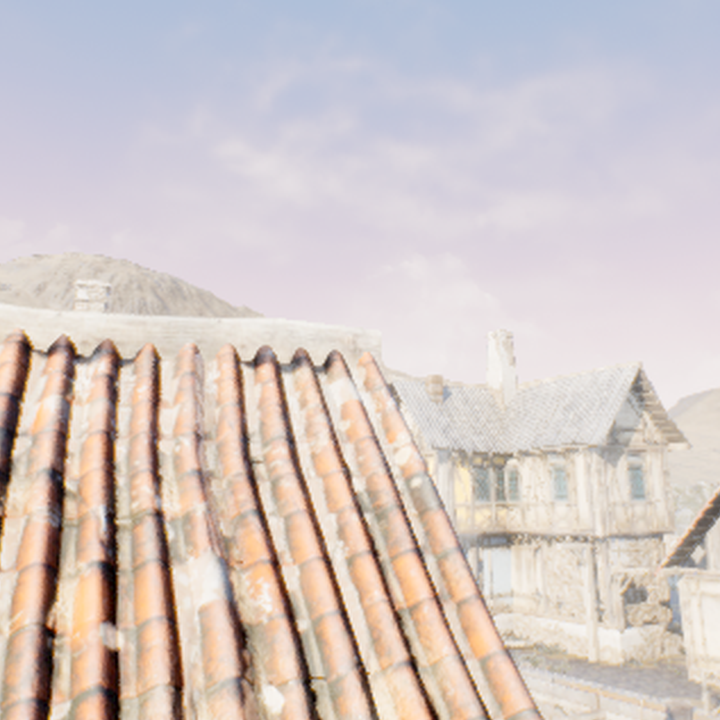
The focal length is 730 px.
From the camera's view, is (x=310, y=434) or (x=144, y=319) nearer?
(x=310, y=434)

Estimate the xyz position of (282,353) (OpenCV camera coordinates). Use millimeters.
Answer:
(-385, -43, 3733)

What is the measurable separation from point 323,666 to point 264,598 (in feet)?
0.94

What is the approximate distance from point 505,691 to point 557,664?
80.9 feet

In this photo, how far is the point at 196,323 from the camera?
363 cm

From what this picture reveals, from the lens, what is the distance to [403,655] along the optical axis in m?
2.40

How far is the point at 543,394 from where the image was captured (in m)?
29.8

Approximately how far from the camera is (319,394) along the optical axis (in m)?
3.49

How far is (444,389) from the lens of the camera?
30700 millimetres

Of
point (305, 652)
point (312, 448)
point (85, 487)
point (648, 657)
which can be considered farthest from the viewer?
point (648, 657)

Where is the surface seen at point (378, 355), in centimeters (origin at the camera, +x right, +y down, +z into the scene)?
(11, -3, 393)

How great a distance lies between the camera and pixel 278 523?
9.26 ft

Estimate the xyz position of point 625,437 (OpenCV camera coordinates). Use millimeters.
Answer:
(9811, 2787, 26704)

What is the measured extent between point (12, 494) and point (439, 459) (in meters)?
25.9

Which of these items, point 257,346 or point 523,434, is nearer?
point 257,346

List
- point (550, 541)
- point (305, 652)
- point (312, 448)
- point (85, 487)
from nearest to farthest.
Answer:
point (305, 652), point (85, 487), point (312, 448), point (550, 541)

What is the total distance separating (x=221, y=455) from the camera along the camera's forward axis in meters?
3.02

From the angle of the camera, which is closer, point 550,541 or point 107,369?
point 107,369

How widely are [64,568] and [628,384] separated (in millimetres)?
25853

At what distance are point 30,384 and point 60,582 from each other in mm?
1041

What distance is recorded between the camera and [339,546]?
279cm

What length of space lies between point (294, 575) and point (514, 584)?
2837 cm

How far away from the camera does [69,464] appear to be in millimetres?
2787
